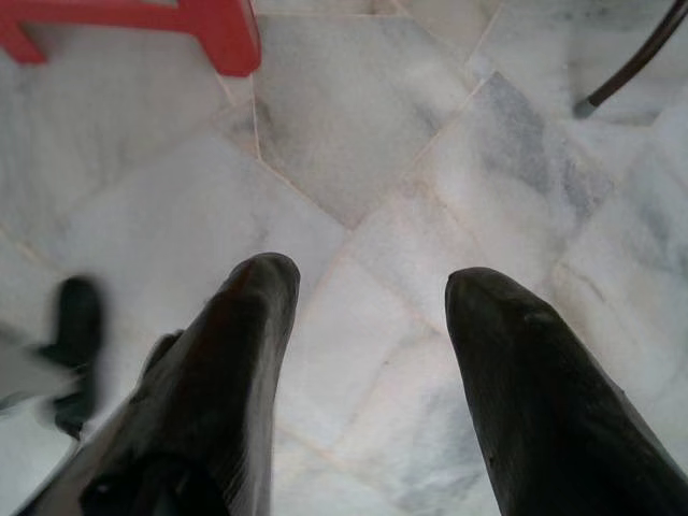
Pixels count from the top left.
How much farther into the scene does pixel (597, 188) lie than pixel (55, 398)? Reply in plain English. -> That's about 11.9 cm.
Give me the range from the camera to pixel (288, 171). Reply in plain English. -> Looks like 63.6 cm.
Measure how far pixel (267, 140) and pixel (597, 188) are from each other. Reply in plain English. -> I'd say 52.4 cm.
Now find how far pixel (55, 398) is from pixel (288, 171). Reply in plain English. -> They're about 43.7 cm apart.
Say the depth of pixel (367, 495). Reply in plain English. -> It's 65.3 cm away.
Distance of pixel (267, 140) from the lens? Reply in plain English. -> Close to 63.2 cm.
